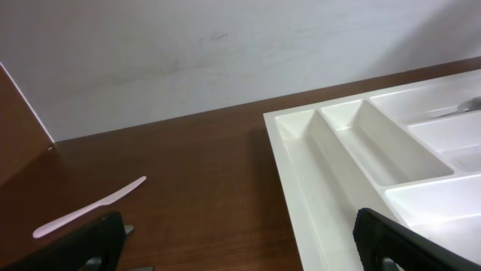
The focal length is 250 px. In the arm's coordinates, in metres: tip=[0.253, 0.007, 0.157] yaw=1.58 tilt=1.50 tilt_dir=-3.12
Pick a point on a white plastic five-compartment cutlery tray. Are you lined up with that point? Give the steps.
White plastic five-compartment cutlery tray: at (371, 153)
Spot straight below the gripper: below the image
Gap right in the image ~ 0.166 m
Gap up in the image ~ 0.236 m
Image right, in the arm's axes = (cos(yaw), sin(yaw)) = (cos(1.58), sin(1.58)) = (-0.009, 1.000)
Image up, in the arm's axes = (-sin(yaw), cos(yaw)) = (-1.000, -0.009)
Move = gap right * image right + gap up * image up = 0.166 * (-0.009, 1.000) + 0.236 * (-1.000, -0.009) = (-0.237, 0.164) m
Goal = tip + move = (0.253, 0.007) + (-0.237, 0.164) = (0.016, 0.171) m
Length of the move = sqrt((-0.237)**2 + 0.164**2) = 0.288 m
Lined up (within 0.02 m)? 0.288 >= 0.02, so no
